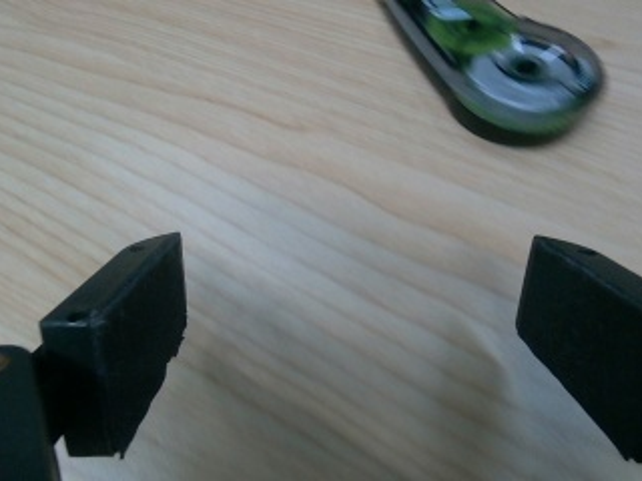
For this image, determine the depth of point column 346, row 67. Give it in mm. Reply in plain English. From the lens, point column 346, row 67 is about 164 millimeters away.
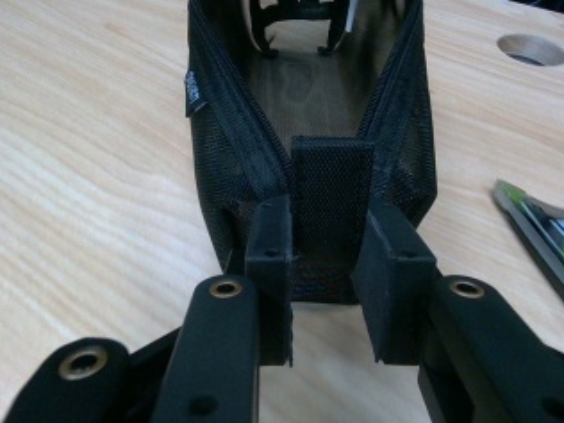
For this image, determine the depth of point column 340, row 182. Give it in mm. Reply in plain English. From the lens, point column 340, row 182 is about 87 millimeters away.
